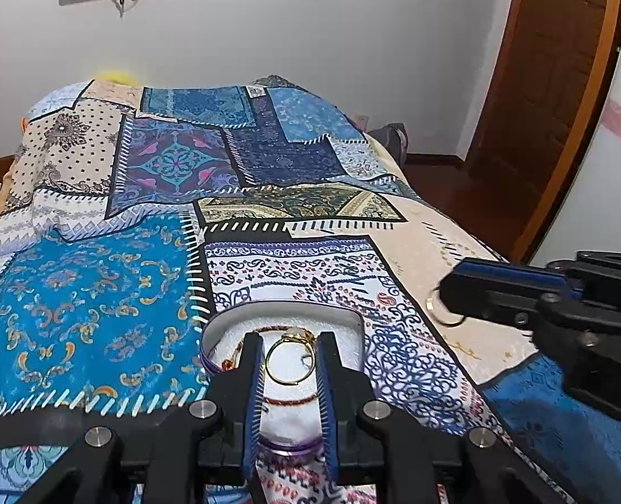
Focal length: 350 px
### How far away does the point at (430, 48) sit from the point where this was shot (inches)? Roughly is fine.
62 in

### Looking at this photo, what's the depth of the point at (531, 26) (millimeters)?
1343 mm

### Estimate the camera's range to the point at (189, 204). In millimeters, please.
416 mm

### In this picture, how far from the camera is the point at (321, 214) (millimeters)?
376 mm

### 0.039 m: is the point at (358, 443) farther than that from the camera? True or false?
true

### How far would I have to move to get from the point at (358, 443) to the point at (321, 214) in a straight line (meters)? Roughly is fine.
0.32 m

